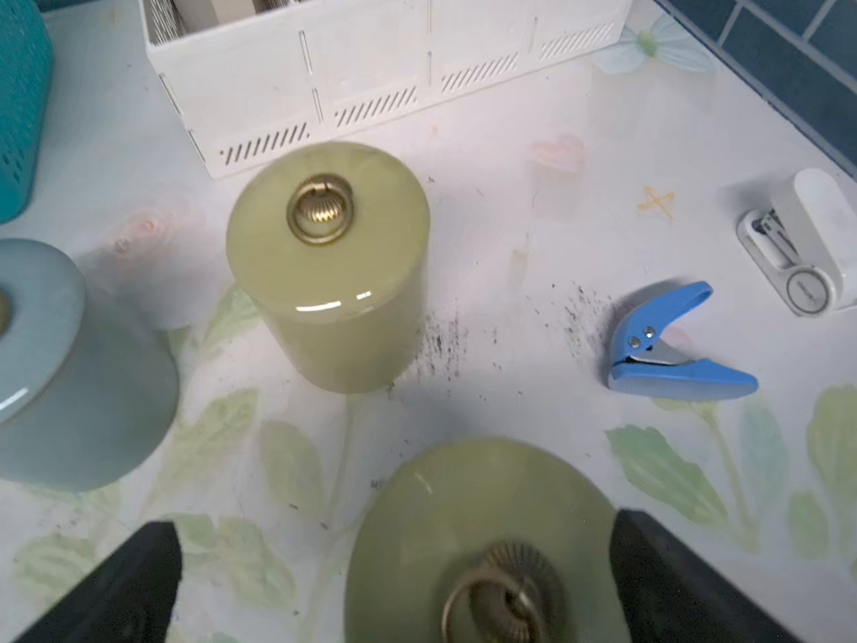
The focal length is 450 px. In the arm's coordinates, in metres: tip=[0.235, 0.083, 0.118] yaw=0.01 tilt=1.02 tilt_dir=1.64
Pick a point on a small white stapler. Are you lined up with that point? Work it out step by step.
Small white stapler: pixel (818, 248)
Going straight down, the gripper lands at: (409, 554)
Error right in the picture ≈ 0.208 m
Error up in the picture ≈ 0.124 m
Picture right, in the arm's axes = (cos(yaw), sin(yaw)) = (cos(0.01), sin(0.01)) = (1.000, 0.010)
Picture up, in the arm's axes = (-sin(yaw), cos(yaw)) = (-0.010, 1.000)
Move = error right · picture right + error up · picture up = 0.208 · (1.000, 0.010) + 0.124 · (-0.010, 1.000) = (0.207, 0.126) m
Goal = tip + move = (0.235, 0.083) + (0.207, 0.126) = (0.442, 0.209) m
Length of the move = √(0.207² + 0.126²) = 0.242 m
Lined up (within 0.02 m)? 0.242 ≥ 0.02, so no
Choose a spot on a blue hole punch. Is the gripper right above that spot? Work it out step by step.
Blue hole punch: pixel (682, 379)
Going straight down, the gripper lands at: (409, 554)
Error right in the picture ≈ 0.125 m
Error up in the picture ≈ 0.064 m
Picture right, in the arm's axes = (cos(yaw), sin(yaw)) = (cos(0.01), sin(0.01)) = (1.000, 0.010)
Picture up, in the arm's axes = (-sin(yaw), cos(yaw)) = (-0.010, 1.000)
Move = error right · picture right + error up · picture up = 0.125 · (1.000, 0.010) + 0.064 · (-0.010, 1.000) = (0.124, 0.065) m
Goal = tip + move = (0.235, 0.083) + (0.124, 0.065) = (0.359, 0.148) m
Length of the move = √(0.124² + 0.065²) = 0.140 m
Lined up (within 0.02 m)? 0.140 ≥ 0.02, so no
